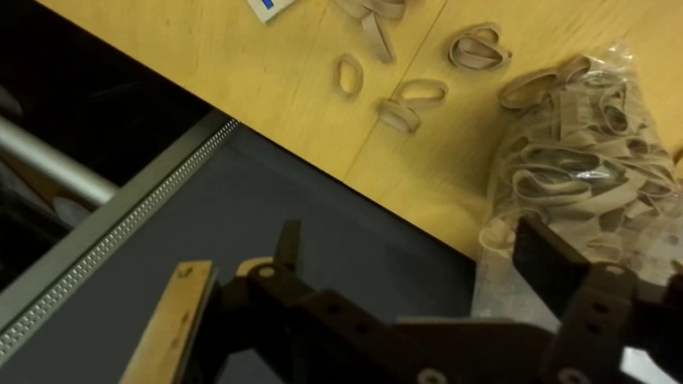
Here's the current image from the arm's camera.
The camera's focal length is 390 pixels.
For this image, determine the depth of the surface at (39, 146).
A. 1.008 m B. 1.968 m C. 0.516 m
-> C
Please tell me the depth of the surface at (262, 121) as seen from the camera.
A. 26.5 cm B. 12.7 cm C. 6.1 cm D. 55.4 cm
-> D
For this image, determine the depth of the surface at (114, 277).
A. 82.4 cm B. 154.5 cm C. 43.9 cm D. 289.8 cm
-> C
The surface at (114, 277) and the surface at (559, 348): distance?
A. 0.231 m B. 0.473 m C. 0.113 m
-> B
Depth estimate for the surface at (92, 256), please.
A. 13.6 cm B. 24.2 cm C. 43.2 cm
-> C
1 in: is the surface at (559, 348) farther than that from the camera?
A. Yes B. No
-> A
